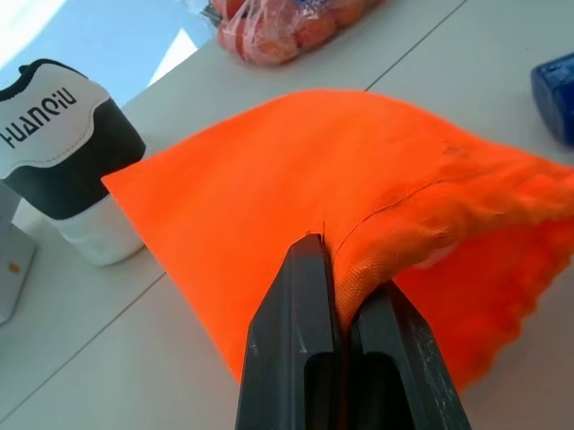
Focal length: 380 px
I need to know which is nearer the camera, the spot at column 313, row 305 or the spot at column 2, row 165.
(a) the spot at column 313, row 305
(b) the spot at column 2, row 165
(a)
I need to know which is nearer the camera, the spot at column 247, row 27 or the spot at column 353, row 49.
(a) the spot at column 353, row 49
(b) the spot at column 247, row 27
(a)
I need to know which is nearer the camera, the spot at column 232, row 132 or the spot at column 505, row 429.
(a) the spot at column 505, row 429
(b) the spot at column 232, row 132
(a)
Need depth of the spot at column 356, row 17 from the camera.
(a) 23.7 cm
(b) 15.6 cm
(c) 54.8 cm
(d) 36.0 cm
(d)
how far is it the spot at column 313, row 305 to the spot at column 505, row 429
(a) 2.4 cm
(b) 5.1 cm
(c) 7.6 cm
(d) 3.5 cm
(c)
